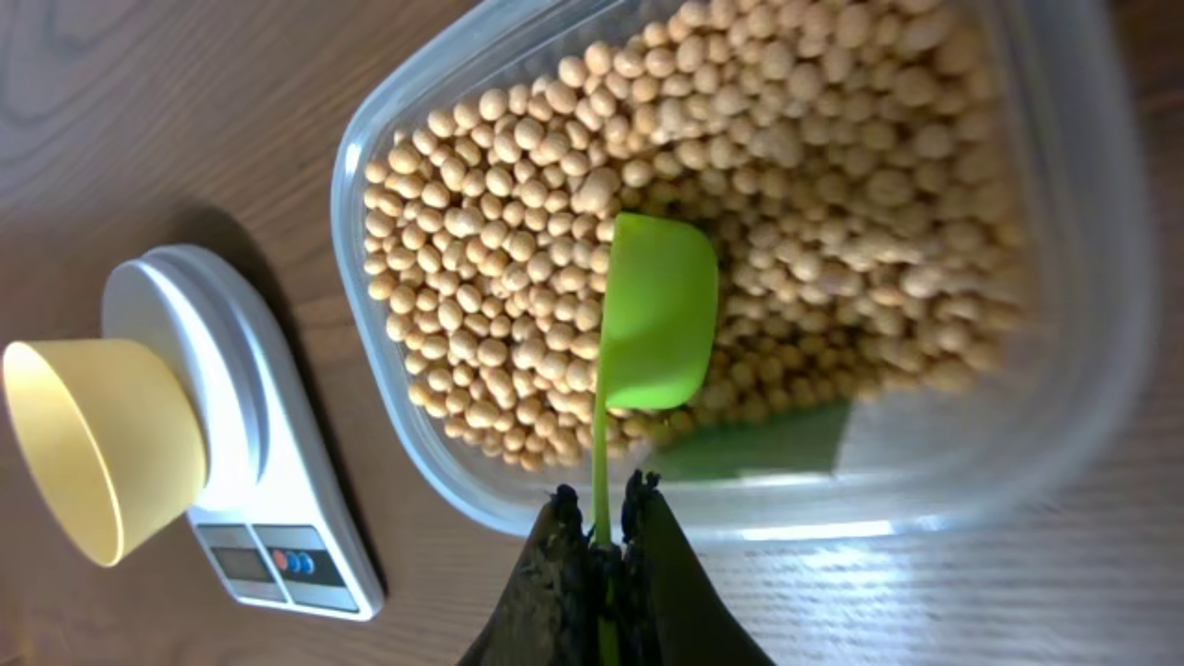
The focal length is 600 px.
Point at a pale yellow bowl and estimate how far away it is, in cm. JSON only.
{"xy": [104, 422], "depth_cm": 26.3}
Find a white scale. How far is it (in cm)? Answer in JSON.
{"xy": [182, 306], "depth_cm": 28.3}
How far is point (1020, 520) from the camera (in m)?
0.158
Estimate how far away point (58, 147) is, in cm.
40.0
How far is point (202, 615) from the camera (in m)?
0.469
